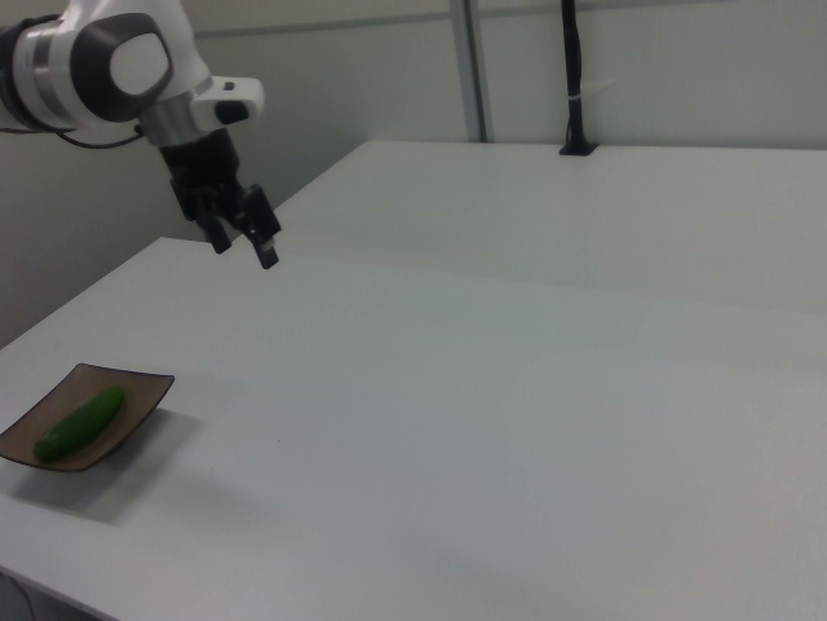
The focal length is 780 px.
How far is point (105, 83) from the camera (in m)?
0.683
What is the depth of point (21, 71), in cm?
69.5
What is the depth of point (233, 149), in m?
0.860
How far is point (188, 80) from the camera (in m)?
0.784
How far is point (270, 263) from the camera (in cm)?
90.1
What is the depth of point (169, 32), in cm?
75.5
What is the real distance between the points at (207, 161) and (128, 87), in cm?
14.2
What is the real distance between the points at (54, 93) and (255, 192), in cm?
22.2
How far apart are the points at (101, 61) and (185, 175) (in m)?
0.177
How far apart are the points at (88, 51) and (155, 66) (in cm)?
6.4
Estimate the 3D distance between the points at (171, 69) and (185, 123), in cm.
6.3
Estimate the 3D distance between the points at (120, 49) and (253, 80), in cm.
17.4
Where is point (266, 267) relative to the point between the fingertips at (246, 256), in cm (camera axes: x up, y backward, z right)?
-1.4, 3.6, 3.2
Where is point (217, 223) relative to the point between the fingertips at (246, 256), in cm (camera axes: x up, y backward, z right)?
4.1, -1.0, -3.7
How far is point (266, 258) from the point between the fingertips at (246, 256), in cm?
5.7
